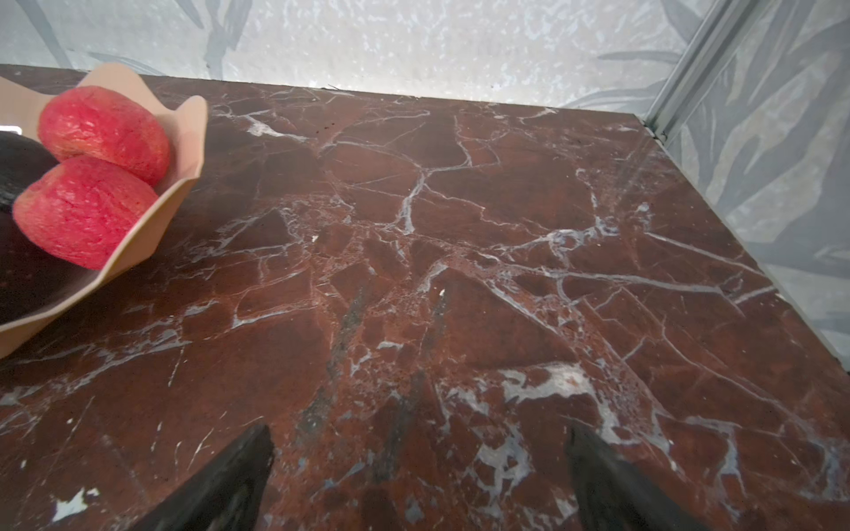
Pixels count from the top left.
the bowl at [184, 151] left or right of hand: left
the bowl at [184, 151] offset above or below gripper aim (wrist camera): 63 millimetres up
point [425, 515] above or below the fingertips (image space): below
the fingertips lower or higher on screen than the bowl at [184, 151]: lower
